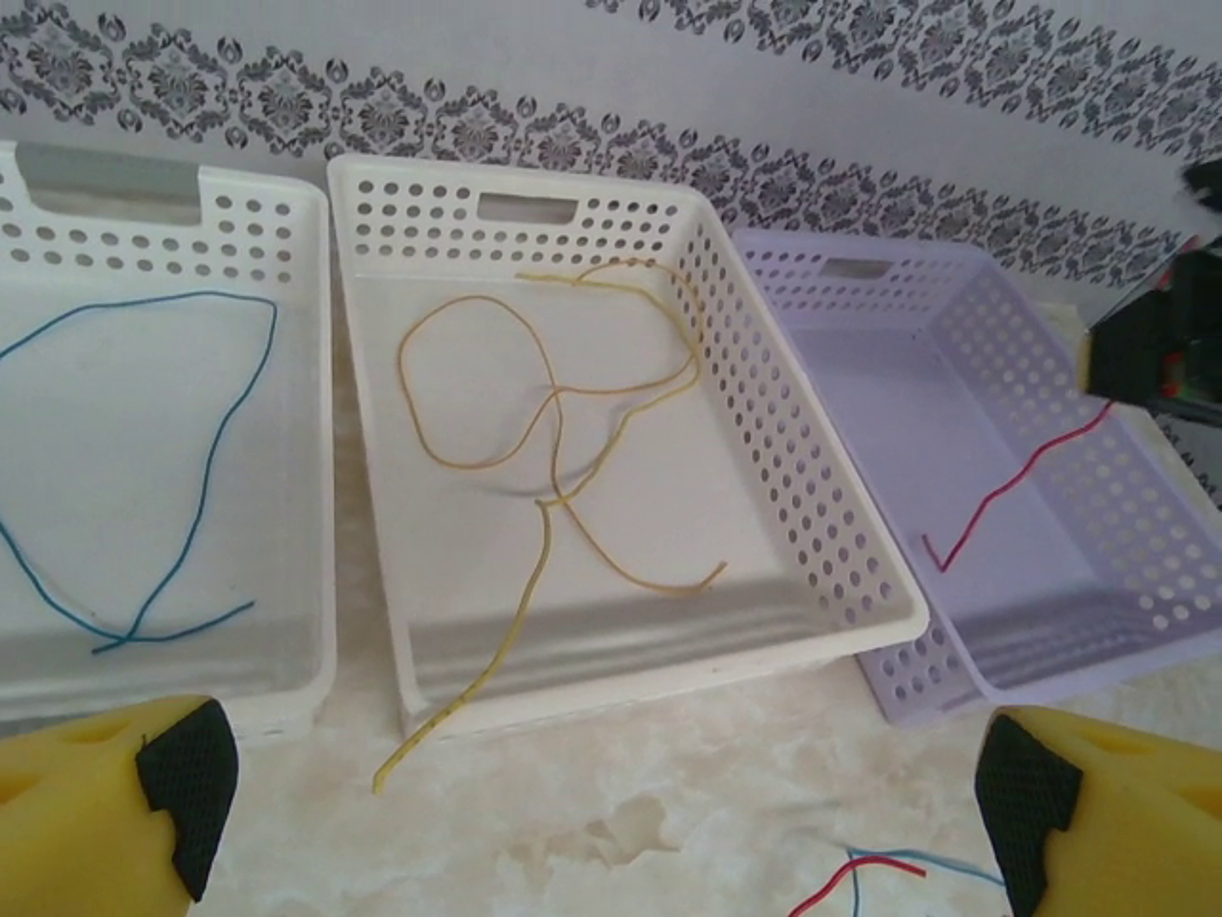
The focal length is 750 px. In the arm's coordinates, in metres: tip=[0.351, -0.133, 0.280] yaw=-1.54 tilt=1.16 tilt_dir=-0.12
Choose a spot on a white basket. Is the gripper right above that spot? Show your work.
White basket: pixel (111, 405)
Going straight down, the gripper lands: below the picture
Offset right in the picture ~ -0.180 m
Offset up in the picture ~ 0.234 m
Picture right, in the arm's axes = (cos(yaw), sin(yaw)) = (cos(-1.54), sin(-1.54)) = (0.031, -1.000)
Picture up, in the arm's axes = (-sin(yaw), cos(yaw)) = (1.000, 0.031)
Move = offset right * picture right + offset up * picture up = -0.180 * (0.031, -1.000) + 0.234 * (1.000, 0.031) = (0.228, 0.187) m
Goal = tip + move = (0.351, -0.133) + (0.228, 0.187) = (0.579, 0.054) m
Distance to move = sqrt(0.228**2 + 0.187**2) = 0.295 m
Lined up (within 0.02 m)? 0.295 >= 0.02, so no
